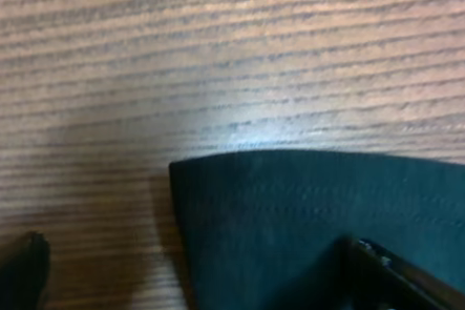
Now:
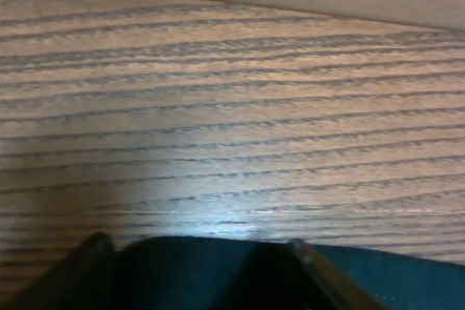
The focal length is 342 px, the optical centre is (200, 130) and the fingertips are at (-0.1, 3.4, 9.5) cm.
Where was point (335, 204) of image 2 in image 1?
[383, 123]
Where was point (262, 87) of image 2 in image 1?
[308, 19]
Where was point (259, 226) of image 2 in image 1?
[311, 145]
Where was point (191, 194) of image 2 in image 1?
[248, 119]
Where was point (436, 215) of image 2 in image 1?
out of view
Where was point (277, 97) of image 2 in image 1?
[323, 27]
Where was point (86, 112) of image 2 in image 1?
[149, 54]
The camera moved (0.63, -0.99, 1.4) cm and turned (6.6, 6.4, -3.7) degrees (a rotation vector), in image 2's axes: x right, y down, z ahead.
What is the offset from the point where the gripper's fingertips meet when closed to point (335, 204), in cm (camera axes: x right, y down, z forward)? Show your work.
Match in image 1: (383, 123)
Lens distortion: small
Corrected for the turn = (383, 123) rotated by (-6.6, -6.4, 3.7) degrees = (336, 172)
Parallax in y = 172 − 204 = -32 px
Pixels from centre = 172 − 130 = 42 px
Depth = (focal length × move down − pixels from centre × move ahead) / parallax = (342 × (-0.99) − 42 × 1.4) / (-32) = (-338.58 − 58.8) / (-32) = -397.38 / (-32) = 12.4 cm
Right of the camera = (x − centre x) × depth / focal length = (335 − 200) × 12.4 / 342 = 4.9 cm
Down from the camera = (y − centre y) × depth / focal length = (204 − 130) × 12.4 / 342 = 2.7 cm
From the fingertips = (right, down, depth) − fingertips = (4.9, 2.7, 12.4) − (-0.1, 3.4, 9.5) = (5.0, -0.7, 2.9) cm
Between the fingers? no
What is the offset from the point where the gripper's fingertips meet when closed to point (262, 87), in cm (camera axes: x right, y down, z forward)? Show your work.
Match in image 1: (308, 19)
Lens distortion: small
Corrected for the turn = (308, 19) rotated by (-6.6, -6.4, 3.7) degrees = (270, 69)
Parallax in y = 69 − 87 = -18 px
Pixels from centre = 69 − 130 = -61 px
Depth = (focal length × move down − pixels from centre × move ahead) / parallax = (342 × (-0.99) − (-61) × 1.4) / (-18) = (-338.58 − (-85.4)) / (-18) = -253.18 / (-18) = 14.1 cm
Right of the camera = (x − centre x) × depth / focal length = (262 − 200) × 14.1 / 342 = 2.6 cm
Down from the camera = (y − centre y) × depth / focal length = (87 − 130) × 14.1 / 342 = -1.8 cm
From the fingertips = (right, down, depth) − fingertips = (2.6, -1.8, 14.1) − (-0.1, 3.4, 9.5) = (2.7, -5.2, 4.6) cm
Between the fingers? no
